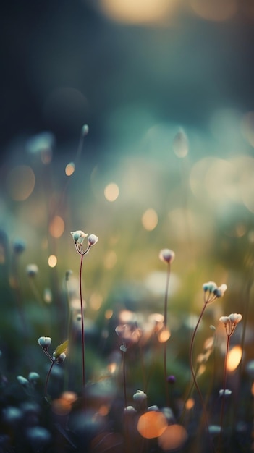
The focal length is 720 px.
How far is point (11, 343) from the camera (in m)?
0.40
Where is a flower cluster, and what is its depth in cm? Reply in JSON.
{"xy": [80, 241], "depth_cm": 28.9}
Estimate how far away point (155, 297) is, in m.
0.43
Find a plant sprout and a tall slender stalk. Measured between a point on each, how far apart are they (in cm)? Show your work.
Plant sprout: pixel (82, 252), depth ≈ 31.2 cm
Tall slender stalk: pixel (82, 322), depth ≈ 28.6 cm
Offset in the image plane ≈ 2.7 cm
Depth offset = 31.2 - 28.6 = 2.6 cm
Distance = √(offset in the image plane² + depth offset²) = √(2.7² + 2.6²) = 3.7 cm
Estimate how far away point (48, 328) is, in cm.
39.6
